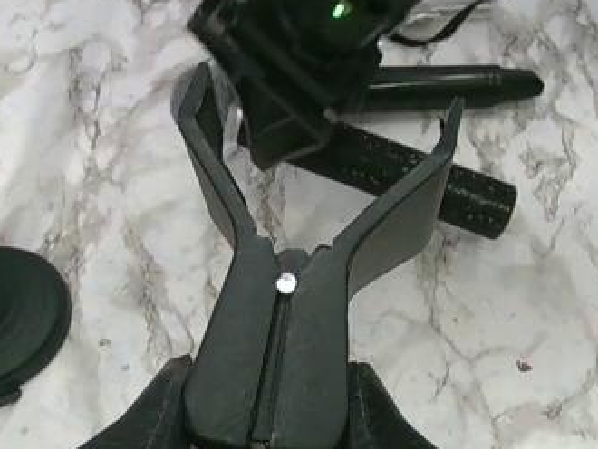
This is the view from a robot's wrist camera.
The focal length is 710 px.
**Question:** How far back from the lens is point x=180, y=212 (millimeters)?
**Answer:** approximately 537 millimeters

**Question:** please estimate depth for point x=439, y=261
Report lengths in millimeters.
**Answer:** approximately 501 millimeters

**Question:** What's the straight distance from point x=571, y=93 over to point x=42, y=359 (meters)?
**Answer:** approximately 0.458 meters

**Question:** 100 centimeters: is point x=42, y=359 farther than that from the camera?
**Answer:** no

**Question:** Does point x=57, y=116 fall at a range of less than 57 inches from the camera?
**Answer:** yes

